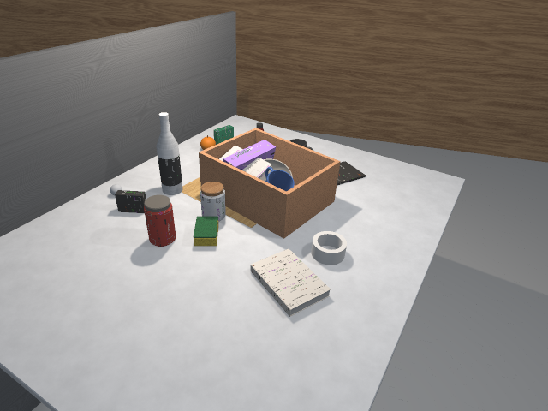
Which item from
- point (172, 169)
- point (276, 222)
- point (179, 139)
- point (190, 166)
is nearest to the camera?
point (276, 222)

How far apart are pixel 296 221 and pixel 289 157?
0.316 metres

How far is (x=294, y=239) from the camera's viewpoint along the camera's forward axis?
1.310m

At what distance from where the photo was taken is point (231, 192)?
1.388 meters

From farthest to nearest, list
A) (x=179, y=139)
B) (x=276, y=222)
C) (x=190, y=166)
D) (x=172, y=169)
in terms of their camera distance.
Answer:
1. (x=179, y=139)
2. (x=190, y=166)
3. (x=172, y=169)
4. (x=276, y=222)

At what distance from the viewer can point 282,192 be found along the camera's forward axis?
122.4 cm

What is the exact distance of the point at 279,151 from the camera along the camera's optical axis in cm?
156.1

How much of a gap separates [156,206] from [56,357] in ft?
1.494

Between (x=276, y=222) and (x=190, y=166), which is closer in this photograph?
(x=276, y=222)

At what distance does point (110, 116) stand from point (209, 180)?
435mm

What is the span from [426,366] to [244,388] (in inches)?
50.09

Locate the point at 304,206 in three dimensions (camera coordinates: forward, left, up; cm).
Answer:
(133.0, -10.1, -0.4)

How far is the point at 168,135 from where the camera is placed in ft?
4.528

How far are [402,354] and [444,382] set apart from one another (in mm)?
205

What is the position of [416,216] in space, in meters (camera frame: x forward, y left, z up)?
(1.447, -0.513, -0.039)

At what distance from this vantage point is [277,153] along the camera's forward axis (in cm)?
157.1

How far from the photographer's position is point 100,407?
83.1cm

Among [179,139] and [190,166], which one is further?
[179,139]

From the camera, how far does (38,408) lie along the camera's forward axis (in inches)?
63.41

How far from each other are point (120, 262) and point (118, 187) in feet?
1.222

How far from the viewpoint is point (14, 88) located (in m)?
1.152

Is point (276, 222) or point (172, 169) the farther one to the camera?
point (172, 169)

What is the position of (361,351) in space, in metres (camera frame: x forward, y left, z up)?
(0.968, -0.211, -0.352)
